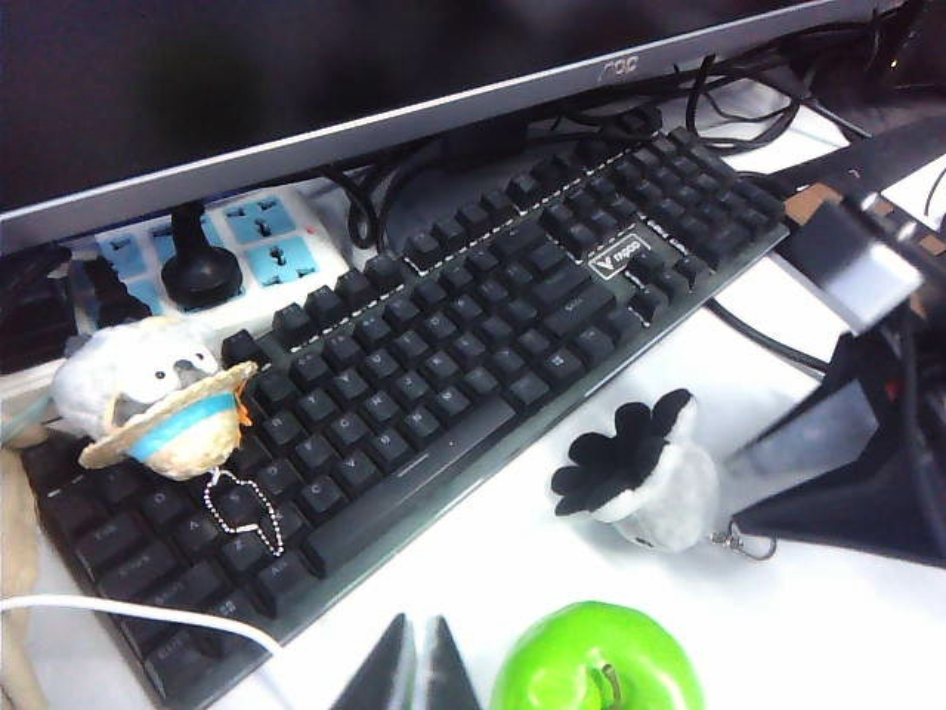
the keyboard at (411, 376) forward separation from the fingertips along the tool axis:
223mm.
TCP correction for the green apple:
Right: 46mm, down: 125mm.
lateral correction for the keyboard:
Left: 30mm.
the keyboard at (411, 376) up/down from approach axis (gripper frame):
Down: 92mm.
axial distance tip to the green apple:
89mm.
